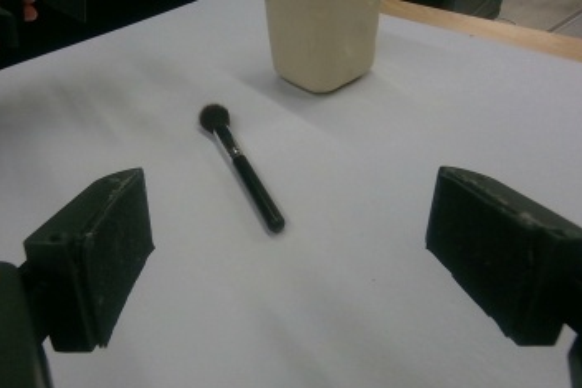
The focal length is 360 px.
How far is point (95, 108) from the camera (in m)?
0.381
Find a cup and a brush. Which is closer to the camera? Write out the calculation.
Cup: at (319, 42), depth ≈ 29.8 cm
Brush: at (242, 169), depth ≈ 26.5 cm
Comparison: 26.5 < 29.8
Closer: brush
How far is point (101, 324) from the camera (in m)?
0.074
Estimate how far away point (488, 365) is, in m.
0.158
